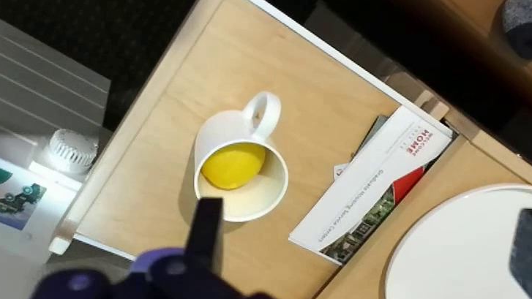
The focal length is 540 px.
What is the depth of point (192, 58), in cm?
56.6
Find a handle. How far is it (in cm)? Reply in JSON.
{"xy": [262, 110], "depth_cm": 56.9}
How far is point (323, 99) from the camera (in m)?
0.615
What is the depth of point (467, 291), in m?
0.739
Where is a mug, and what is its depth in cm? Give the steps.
Position in the image: (233, 126)
Edges: (233, 111), (245, 220)
Size in pixels = √((245 - 233)² + (220 - 111)²) = 110 px
Actual size ≈ 12.0 cm
Distance = focal length × actual size / size in pixels = 540 × 12.0 / 110 = 58.9 cm
